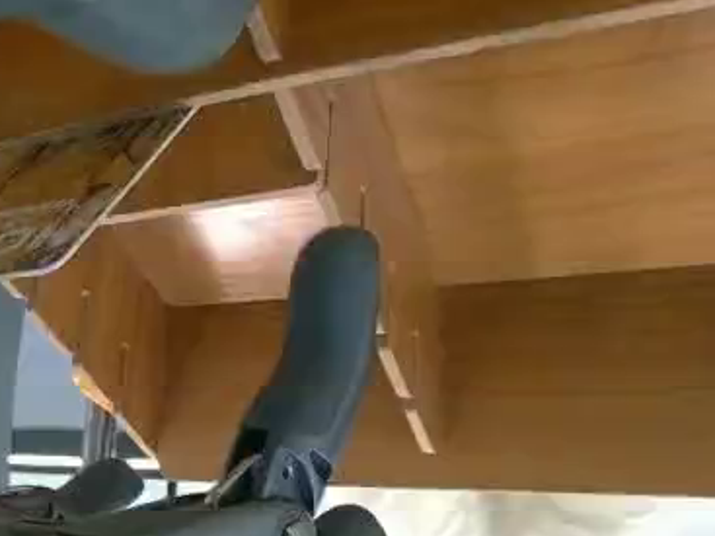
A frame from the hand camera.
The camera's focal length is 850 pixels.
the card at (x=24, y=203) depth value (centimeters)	15.4
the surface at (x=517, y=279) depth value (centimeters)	26.2
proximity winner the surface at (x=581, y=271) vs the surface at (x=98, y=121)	surface at (x=98, y=121)
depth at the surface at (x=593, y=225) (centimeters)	24.1
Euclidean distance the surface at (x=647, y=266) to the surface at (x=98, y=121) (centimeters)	15.6
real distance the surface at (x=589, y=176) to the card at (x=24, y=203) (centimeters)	14.2
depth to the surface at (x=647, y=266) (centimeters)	25.0
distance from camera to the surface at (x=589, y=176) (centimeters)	22.8
